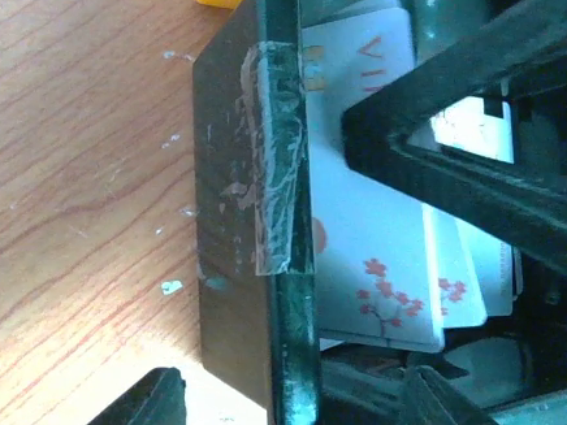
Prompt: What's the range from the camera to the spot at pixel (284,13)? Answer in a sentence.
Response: That's 3.8 inches.

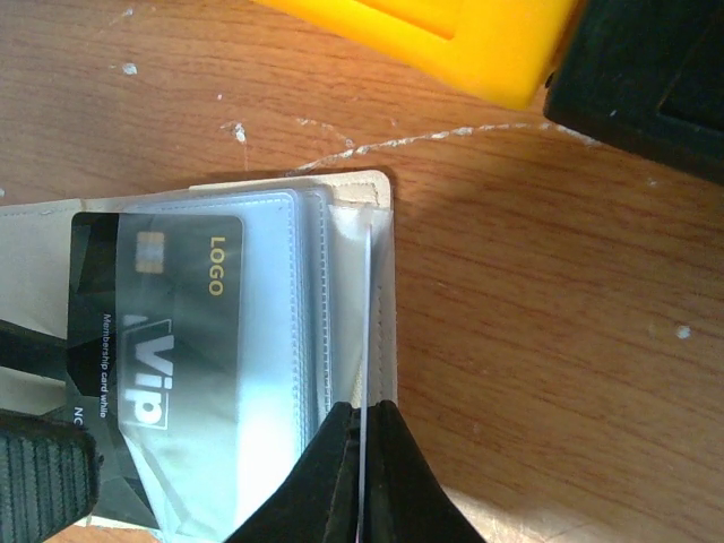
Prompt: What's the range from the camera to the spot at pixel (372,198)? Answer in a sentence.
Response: That's 4.4 inches.

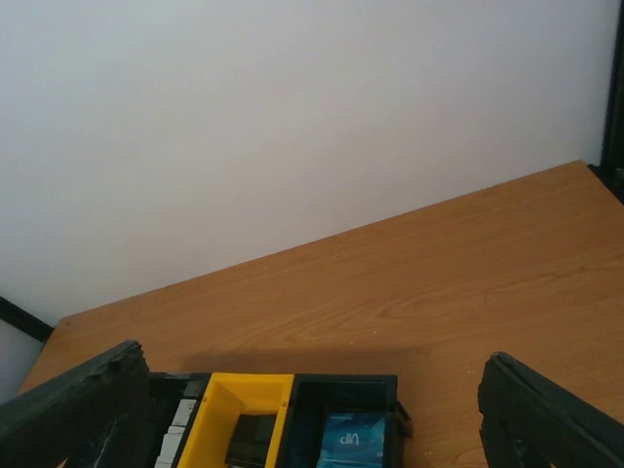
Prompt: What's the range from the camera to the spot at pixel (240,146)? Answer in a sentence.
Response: That's 22.9 inches.

